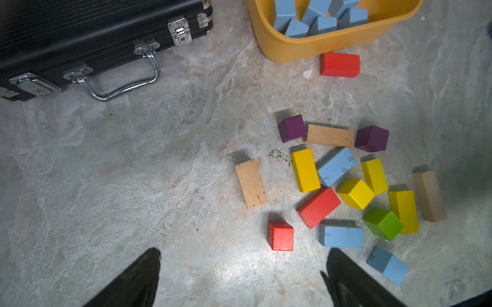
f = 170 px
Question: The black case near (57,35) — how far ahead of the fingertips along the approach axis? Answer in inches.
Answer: approximately 6.9 in

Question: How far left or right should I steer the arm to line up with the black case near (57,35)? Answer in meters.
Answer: 0.215 m to the left

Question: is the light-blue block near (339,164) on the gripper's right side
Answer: yes

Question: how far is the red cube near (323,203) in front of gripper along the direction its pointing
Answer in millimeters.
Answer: approximately 139 mm

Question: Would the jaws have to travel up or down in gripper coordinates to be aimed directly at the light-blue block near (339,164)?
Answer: down

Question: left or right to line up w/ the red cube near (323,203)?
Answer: right

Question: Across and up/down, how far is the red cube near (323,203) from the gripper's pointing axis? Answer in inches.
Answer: 4.8 in to the right; 3.4 in down

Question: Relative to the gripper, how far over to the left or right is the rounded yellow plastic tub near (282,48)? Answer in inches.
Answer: 2.2 in to the right

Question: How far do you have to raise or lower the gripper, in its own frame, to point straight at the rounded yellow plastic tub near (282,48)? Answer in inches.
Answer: 4.2 in up

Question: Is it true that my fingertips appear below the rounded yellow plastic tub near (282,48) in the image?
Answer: yes

